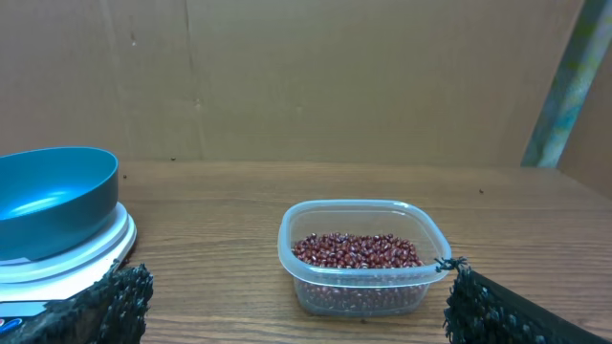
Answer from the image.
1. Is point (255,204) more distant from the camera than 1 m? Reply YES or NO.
NO
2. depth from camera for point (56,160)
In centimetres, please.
39.1 cm
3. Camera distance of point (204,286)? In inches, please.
13.0 in
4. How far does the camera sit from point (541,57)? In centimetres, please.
54.4 cm
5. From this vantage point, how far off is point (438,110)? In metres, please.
0.585 m
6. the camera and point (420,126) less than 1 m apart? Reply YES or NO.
YES
